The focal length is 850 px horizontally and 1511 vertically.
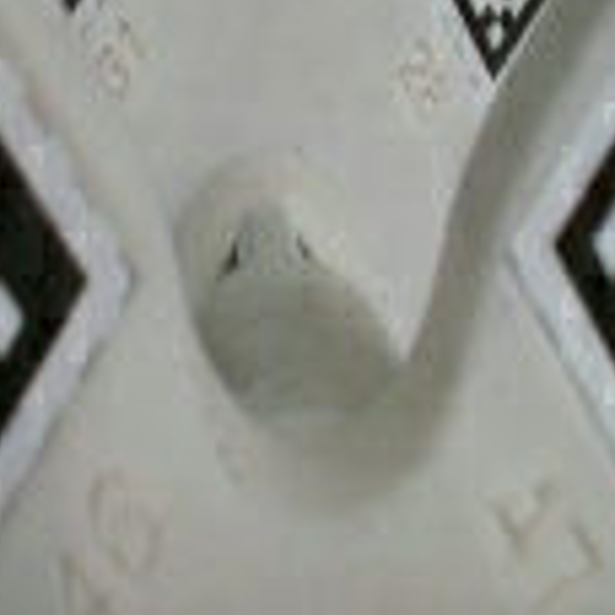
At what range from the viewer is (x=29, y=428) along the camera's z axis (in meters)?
0.053

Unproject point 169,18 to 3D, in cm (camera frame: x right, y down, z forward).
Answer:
(-2.3, -2.7, 14.0)

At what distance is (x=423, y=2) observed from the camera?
0.467 ft

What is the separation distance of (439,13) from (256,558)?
0.097 metres

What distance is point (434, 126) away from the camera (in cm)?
14.5

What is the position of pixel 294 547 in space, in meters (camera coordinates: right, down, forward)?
(-0.001, 0.009, 0.056)

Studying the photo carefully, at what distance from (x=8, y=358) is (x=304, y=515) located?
0.020m

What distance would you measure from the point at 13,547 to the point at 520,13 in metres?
0.110

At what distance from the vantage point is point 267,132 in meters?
0.144

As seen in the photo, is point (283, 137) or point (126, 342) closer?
point (126, 342)

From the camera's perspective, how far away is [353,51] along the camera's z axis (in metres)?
0.143

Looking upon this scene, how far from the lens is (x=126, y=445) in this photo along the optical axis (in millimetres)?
54

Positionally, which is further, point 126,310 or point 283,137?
point 283,137

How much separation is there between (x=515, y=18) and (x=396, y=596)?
98 millimetres

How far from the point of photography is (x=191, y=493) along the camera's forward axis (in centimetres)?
5.5

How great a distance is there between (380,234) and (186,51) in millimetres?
37

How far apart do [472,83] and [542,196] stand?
95mm

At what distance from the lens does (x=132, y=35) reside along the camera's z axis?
0.140 metres

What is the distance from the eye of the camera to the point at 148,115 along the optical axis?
0.465 feet

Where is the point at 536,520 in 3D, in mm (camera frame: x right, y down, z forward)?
(15, 8, 57)
